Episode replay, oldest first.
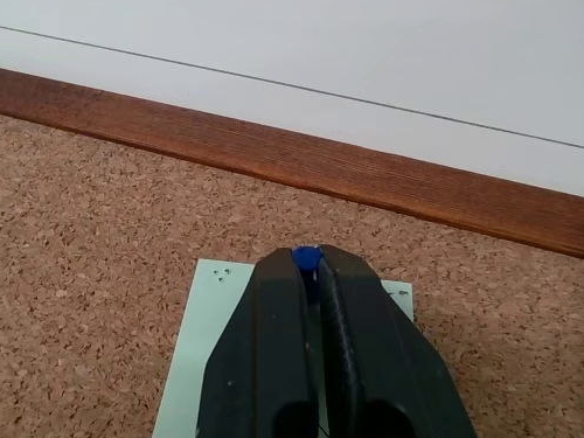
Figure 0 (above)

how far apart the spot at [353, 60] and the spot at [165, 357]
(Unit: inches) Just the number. 5.1
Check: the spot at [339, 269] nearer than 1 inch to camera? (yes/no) No.
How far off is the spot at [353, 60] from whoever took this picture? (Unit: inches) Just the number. 6.9
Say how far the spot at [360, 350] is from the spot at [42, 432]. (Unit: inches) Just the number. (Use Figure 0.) 2.6
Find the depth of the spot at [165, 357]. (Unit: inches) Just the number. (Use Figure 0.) 3.8
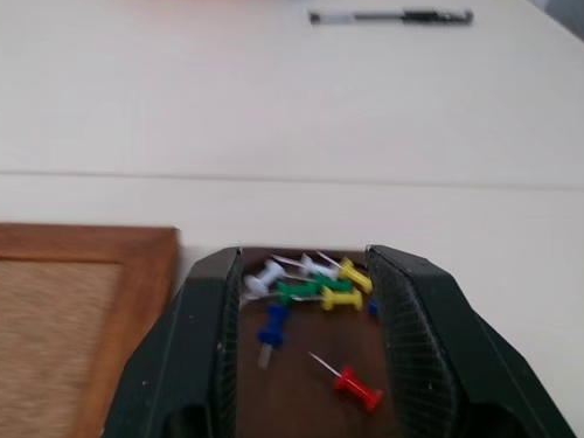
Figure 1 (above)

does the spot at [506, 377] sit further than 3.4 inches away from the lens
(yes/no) No.
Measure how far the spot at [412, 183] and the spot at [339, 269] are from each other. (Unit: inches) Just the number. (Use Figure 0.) 1.9
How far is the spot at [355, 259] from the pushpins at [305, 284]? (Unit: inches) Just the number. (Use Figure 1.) 0.9
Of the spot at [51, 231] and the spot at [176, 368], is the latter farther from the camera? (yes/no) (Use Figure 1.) No.
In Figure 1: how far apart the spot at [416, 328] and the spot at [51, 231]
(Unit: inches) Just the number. 5.9
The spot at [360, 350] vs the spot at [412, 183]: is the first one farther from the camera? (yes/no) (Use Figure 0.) No.
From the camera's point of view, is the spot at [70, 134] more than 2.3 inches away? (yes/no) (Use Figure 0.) Yes.
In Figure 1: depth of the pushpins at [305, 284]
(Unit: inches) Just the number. 6.7
